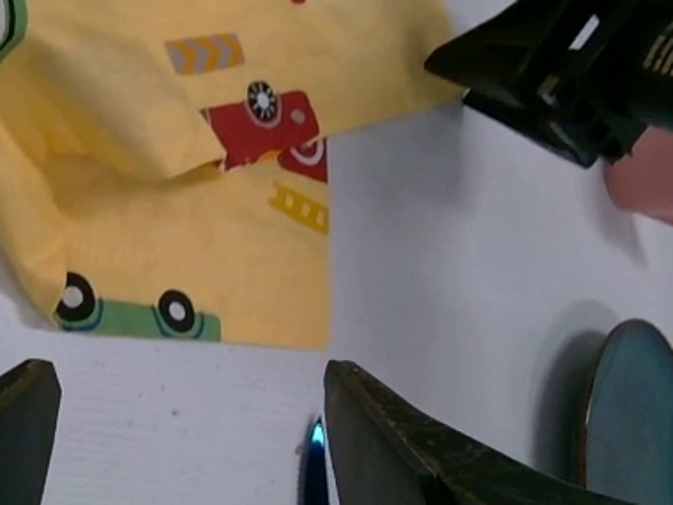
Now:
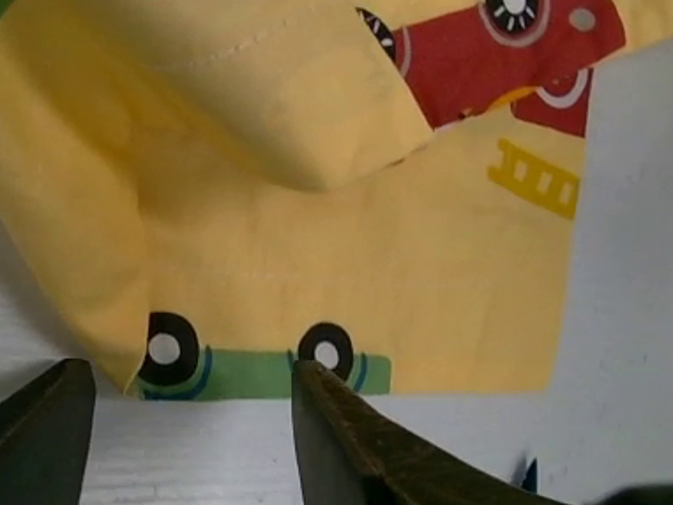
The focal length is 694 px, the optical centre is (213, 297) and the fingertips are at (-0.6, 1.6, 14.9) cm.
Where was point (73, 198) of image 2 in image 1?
[22, 185]
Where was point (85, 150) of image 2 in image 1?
[27, 162]
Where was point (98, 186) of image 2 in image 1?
[34, 182]
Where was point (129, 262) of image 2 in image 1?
[53, 233]
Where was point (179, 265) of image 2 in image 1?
[80, 243]
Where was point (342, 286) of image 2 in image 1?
[183, 266]
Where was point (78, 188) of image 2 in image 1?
[25, 180]
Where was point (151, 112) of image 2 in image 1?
[64, 141]
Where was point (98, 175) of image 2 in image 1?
[34, 177]
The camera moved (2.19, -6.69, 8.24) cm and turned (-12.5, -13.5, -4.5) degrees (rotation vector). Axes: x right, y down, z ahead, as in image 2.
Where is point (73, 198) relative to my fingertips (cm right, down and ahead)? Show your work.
Same point in image 1: (22, 185)
Lens distortion: small
Corrected for the turn = (22, 185) rotated by (12.5, 13.5, 4.5) degrees = (200, 19)
Shift in y = 19 - 198 = -179 px
Pixels from centre = 19 - 297 = -278 px
Depth = (focal length * move down - pixels from centre * move ahead) / shift = (694 * (-6.69) - (-278) * 8.24) / (-179) = (-4642.86 - (-2290.72)) / (-179) = -2352.14 / (-179) = 13.1 cm
Right of the camera = (x - centre x) * depth / focal length = (73 - 213) * 13.1 / 694 = -2.6 cm
Down from the camera = (y - centre y) * depth / focal length = (198 - 297) * 13.1 / 694 = -1.9 cm
Offset = (right, down, depth) - fingertips = (-2.6, -1.9, 13.1) - (-0.6, 1.6, 14.9) = (-2.0, -3.5, -1.8) cm
Between the fingers? no
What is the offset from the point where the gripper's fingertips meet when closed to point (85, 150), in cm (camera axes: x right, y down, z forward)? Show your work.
Same point in image 1: (27, 162)
Lens distortion: small
Corrected for the turn = (27, 162) rotated by (12.5, 13.5, 4.5) degrees = (206, -6)
Shift in y = -6 - 150 = -156 px
Pixels from centre = -6 - 297 = -303 px
Depth = (focal length * move down - pixels from centre * move ahead) / shift = (694 * (-6.69) - (-303) * 8.24) / (-156) = (-4642.86 - (-2496.72)) / (-156) = -2146.14 / (-156) = 13.8 cm
Right of the camera = (x - centre x) * depth / focal length = (85 - 213) * 13.8 / 694 = -2.5 cm
Down from the camera = (y - centre y) * depth / focal length = (150 - 297) * 13.8 / 694 = -2.9 cm
Offset = (right, down, depth) - fingertips = (-2.5, -2.9, 13.8) - (-0.6, 1.6, 14.9) = (-1.9, -4.5, -1.1) cm
Between the fingers? no
